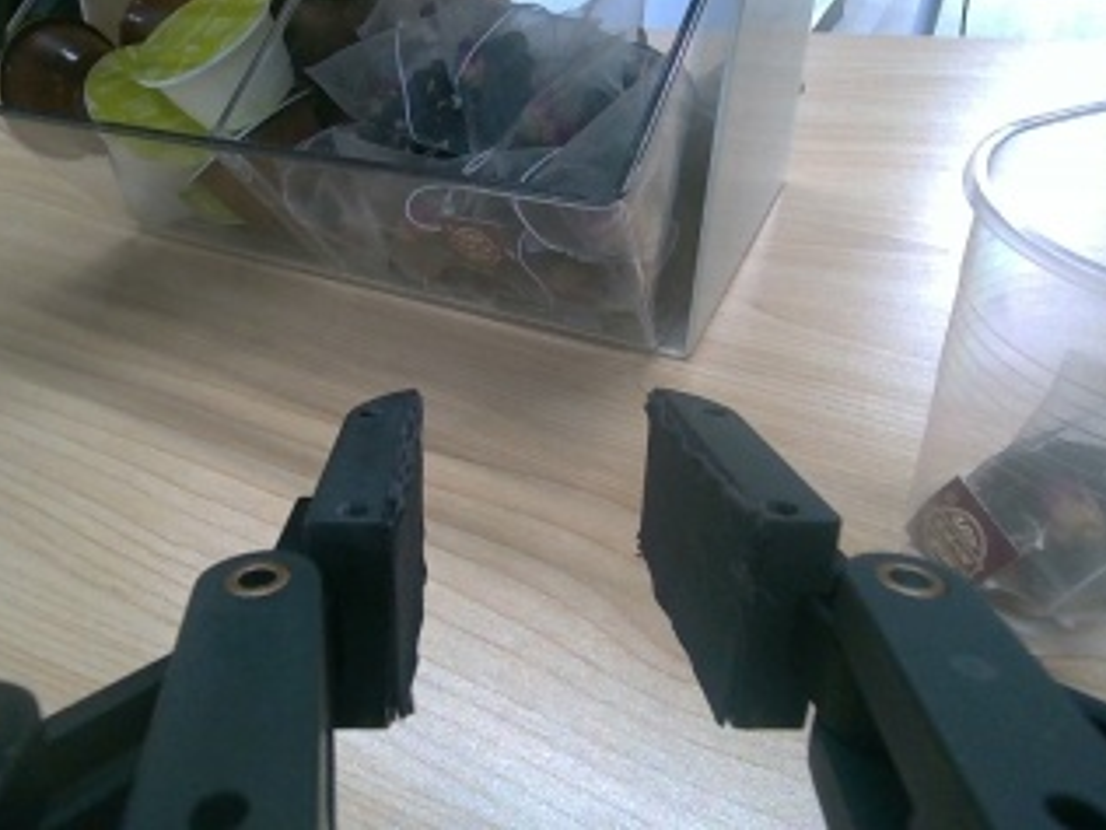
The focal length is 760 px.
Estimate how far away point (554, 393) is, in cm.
23.6
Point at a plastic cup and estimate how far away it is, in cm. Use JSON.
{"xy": [1062, 488], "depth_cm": 13.4}
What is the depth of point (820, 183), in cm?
30.7
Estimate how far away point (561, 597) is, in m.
0.184
